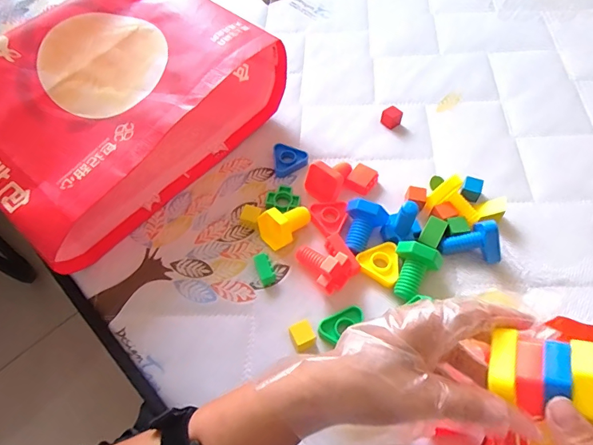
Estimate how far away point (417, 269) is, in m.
0.417
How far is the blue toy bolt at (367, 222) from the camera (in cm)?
46.8
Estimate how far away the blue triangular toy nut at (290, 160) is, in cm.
54.7
